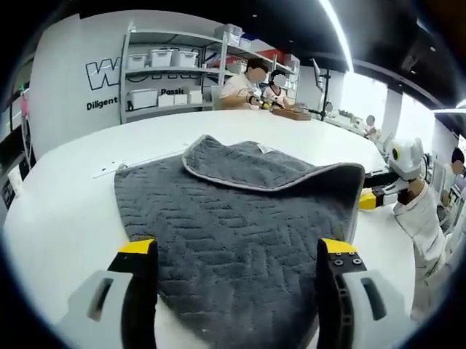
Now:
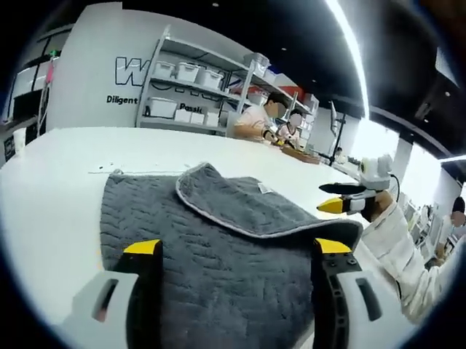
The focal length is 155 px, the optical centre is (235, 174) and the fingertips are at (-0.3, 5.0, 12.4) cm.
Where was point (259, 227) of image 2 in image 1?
[270, 182]
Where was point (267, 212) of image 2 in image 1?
[273, 168]
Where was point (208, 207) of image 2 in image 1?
[219, 174]
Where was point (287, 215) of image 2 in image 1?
[292, 167]
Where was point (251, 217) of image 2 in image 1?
[260, 175]
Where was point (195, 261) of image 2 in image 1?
[222, 224]
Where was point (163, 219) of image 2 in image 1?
[180, 196]
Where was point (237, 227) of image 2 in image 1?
[251, 186]
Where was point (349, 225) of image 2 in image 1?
[350, 169]
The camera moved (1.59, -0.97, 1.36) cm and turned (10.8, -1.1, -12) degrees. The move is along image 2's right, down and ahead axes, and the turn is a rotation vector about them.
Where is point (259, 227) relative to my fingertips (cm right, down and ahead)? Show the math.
In image 1: (270, 182)
Lens distortion: too large to triangulate
Estimated depth ≈ 21.5 cm
Right of the camera ≈ 3.5 cm
Down from the camera ≈ 7.8 cm
From the fingertips = (right, down, depth) - fingertips = (3.5, 7.8, 21.5) - (-0.3, 5.0, 12.4) = (3.8, 2.8, 9.1) cm
Is that point where the fingertips would close? no
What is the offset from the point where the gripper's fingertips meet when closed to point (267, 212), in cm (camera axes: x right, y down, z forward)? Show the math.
In image 1: (273, 168)
Lens distortion: small
Corrected for the turn = (273, 168) rotated by (-10.8, 1.1, 12) degrees = (274, 206)
Parallax in x = 274 - 267 = 7 px, too small to triangulate
Estimated depth ≈ 25.3 cm
Right of the camera ≈ 5.4 cm
Down from the camera ≈ 6.5 cm
From the fingertips = (right, down, depth) - fingertips = (5.4, 6.5, 25.3) - (-0.3, 5.0, 12.4) = (5.7, 1.5, 12.9) cm
Is that point where the fingertips would close? no
